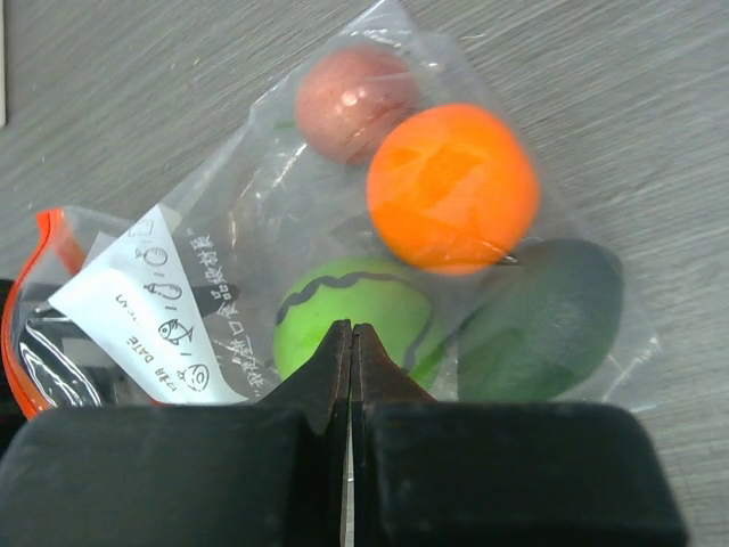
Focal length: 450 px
Guess how far the orange fruit at <452, 187> is from the lens. Report lengths in meters.
Roughly 0.19 meters.
Of the surface at <635, 341> and the surface at <224, 148>, which has the smaller depth?
The surface at <635, 341>, I think.
The surface at <286, 146> — depth, in meters?
The depth is 0.28 meters.
Not the pixel distance, the real one: how far is the orange fruit at <452, 187> from the surface at <297, 209>, in meters?
Around 0.12 meters.
How far off is the surface at <154, 79> from the surface at <531, 390>, in meters?
About 0.33 meters apart.
closer one? the surface at <432, 375> / the surface at <154, 79>
The nearer one is the surface at <432, 375>.
